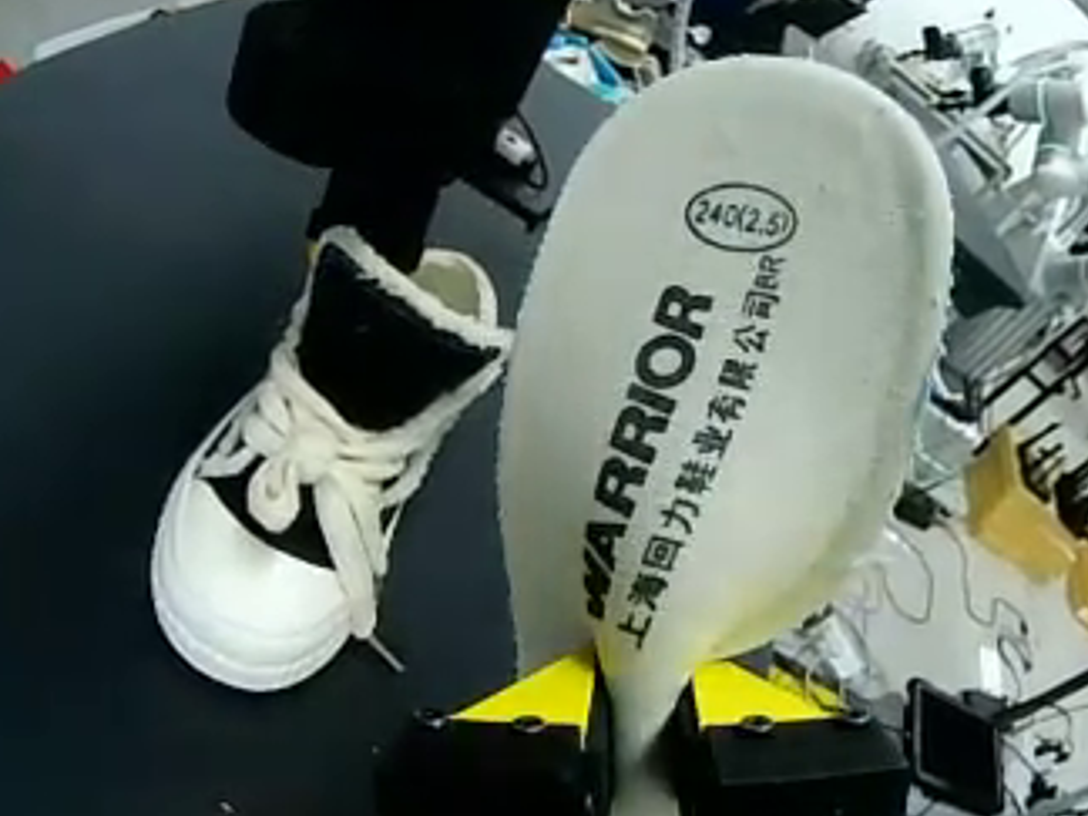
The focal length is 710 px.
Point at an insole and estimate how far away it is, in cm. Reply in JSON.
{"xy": [727, 377], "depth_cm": 9.8}
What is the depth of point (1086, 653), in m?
2.184
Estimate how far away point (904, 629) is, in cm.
173.3
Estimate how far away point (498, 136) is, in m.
0.237
